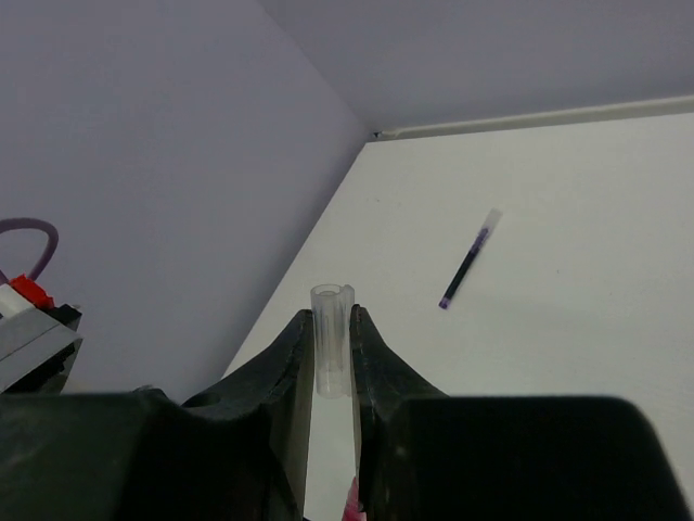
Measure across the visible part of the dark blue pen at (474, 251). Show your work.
Actual size ≈ 14.1 cm
Endpoints: (443, 308), (498, 209)
Apparent size = √((498 − 443)² + (308 − 209)²) = 113 px
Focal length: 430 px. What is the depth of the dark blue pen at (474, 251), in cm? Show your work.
Distance from the camera = focal length × actual size / apparent size = 430 × 14.1 / 113 = 53.7 cm
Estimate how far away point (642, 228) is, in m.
0.397
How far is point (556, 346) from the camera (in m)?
0.389
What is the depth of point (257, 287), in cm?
76.7
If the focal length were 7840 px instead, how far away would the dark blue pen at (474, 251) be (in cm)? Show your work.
Distance from the camera = focal length × actual size / apparent size = 7840 × 14.1 / 113 = 978.3 cm
